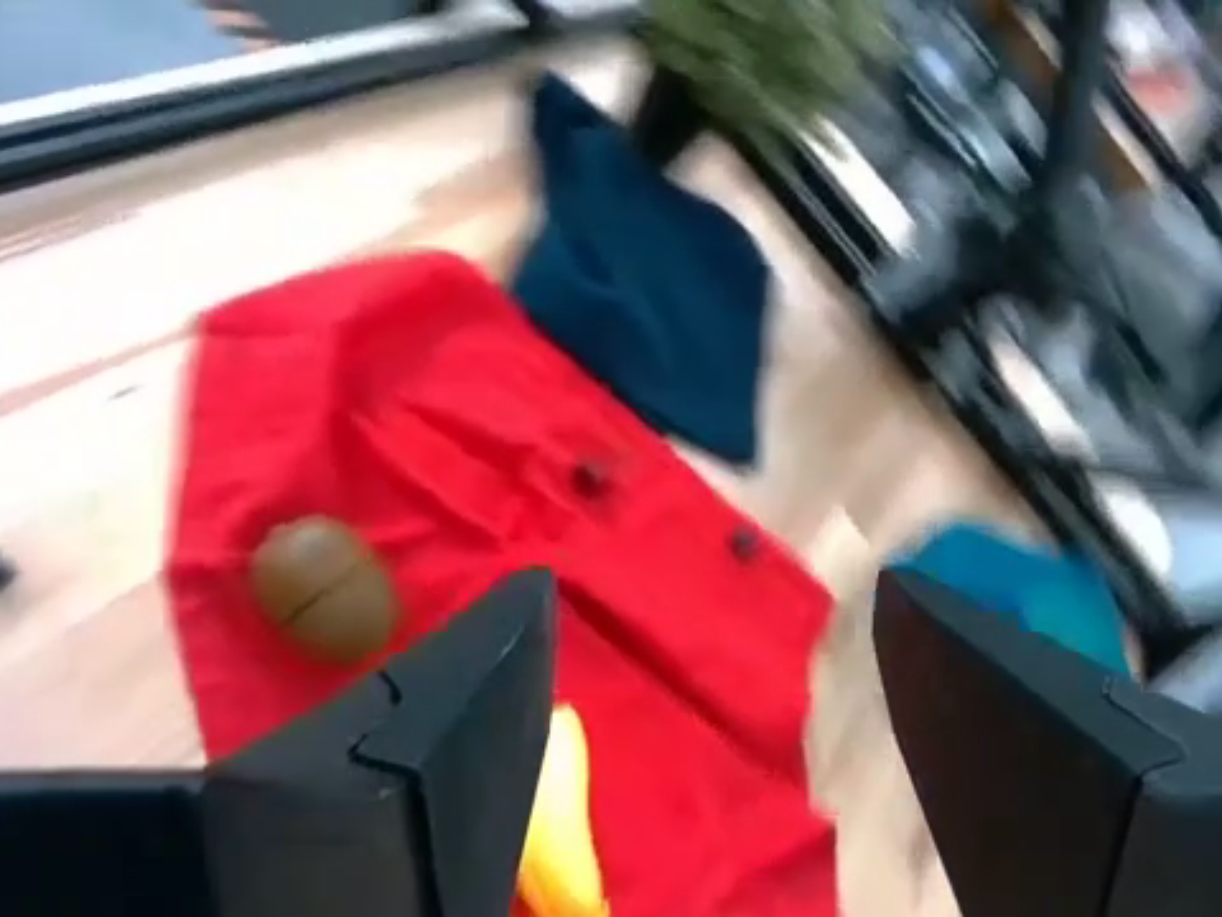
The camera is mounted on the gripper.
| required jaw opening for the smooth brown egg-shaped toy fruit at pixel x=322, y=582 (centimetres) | 5 |
